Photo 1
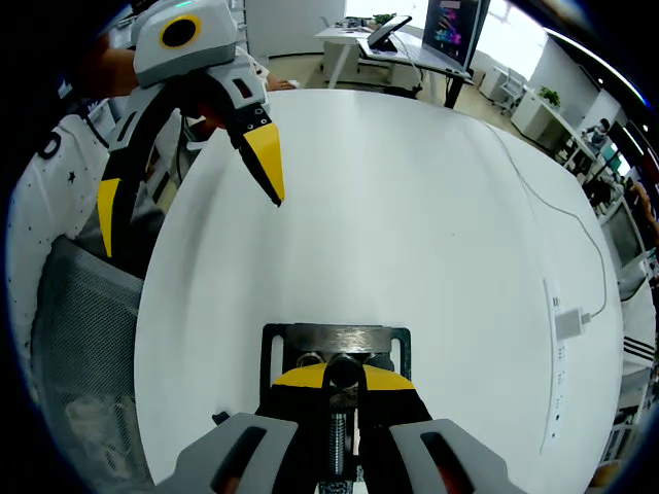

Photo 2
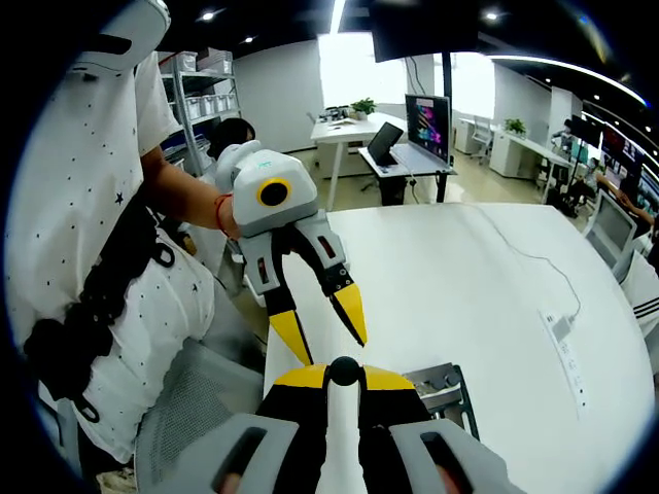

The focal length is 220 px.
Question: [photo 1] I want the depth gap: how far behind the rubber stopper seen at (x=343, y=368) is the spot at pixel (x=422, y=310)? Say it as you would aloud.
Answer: four inches

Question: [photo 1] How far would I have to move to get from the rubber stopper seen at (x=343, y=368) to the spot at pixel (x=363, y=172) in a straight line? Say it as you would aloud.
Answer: ten inches

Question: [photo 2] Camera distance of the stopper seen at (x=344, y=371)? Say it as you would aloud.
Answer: five inches

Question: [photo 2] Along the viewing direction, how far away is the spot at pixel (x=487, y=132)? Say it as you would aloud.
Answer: one hundred four inches

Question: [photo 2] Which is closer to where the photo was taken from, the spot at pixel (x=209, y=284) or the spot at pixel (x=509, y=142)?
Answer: the spot at pixel (x=209, y=284)

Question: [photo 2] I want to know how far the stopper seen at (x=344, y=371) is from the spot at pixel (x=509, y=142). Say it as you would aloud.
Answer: one hundred fifty-one inches

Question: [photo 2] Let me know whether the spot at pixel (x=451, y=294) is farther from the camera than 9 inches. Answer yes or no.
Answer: yes

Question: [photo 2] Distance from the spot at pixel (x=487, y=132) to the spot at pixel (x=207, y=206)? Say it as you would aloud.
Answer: one hundred sixty-seven inches

